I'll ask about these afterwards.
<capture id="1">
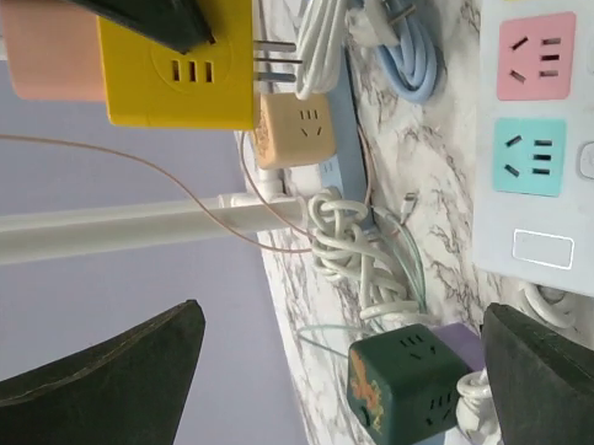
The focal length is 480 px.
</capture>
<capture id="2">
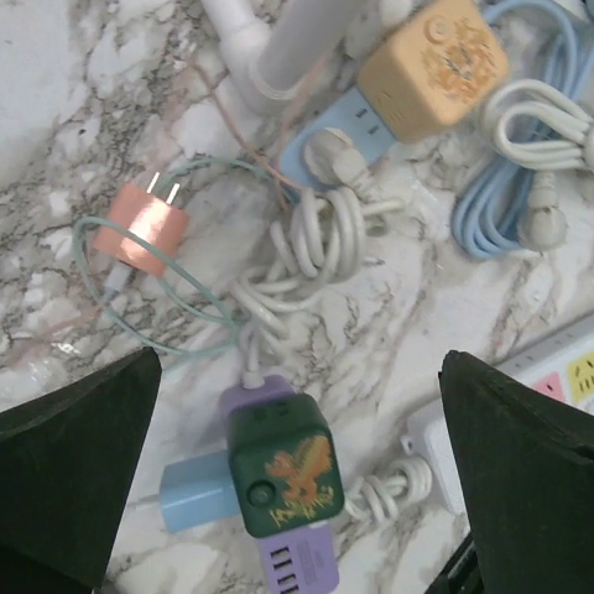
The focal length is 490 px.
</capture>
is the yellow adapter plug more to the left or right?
Right.
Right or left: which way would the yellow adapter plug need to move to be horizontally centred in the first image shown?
Right.
